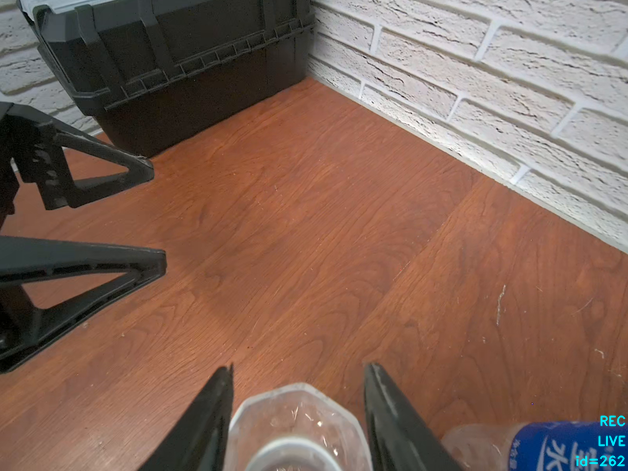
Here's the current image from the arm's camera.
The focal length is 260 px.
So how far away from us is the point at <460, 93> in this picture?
415 millimeters
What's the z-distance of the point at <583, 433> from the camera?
146 millimeters
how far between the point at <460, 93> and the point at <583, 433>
411 millimeters
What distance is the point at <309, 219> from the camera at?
366 millimeters
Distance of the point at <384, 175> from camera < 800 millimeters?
Yes
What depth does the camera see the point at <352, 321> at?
294 millimeters
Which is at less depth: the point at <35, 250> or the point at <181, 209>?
The point at <35, 250>
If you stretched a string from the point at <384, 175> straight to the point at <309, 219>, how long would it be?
148 millimeters
